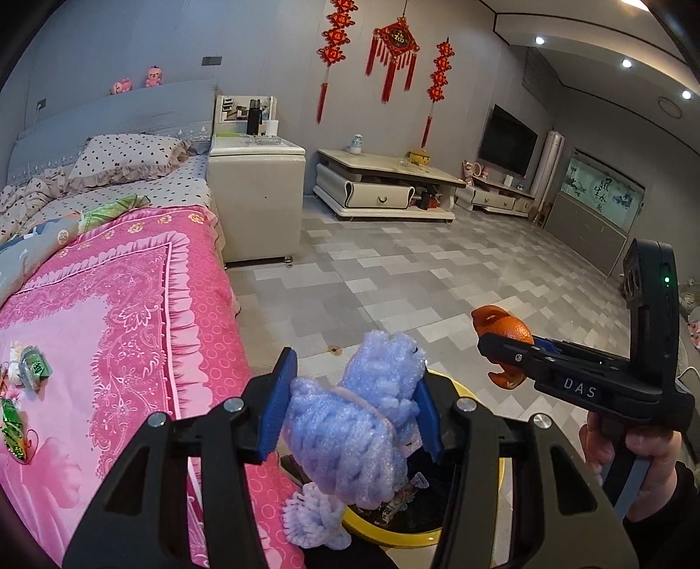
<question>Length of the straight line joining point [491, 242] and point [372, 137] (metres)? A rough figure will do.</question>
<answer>1.58 m or so.</answer>
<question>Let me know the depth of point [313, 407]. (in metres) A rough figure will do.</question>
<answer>0.09 m, roughly.</answer>
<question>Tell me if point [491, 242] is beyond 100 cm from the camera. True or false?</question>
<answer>True.</answer>
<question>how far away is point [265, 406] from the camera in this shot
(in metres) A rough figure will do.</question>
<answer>It's about 0.08 m away.</answer>
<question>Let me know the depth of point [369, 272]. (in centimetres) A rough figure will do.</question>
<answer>I'd say 151 cm.</answer>
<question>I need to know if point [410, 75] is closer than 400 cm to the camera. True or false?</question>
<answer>True.</answer>
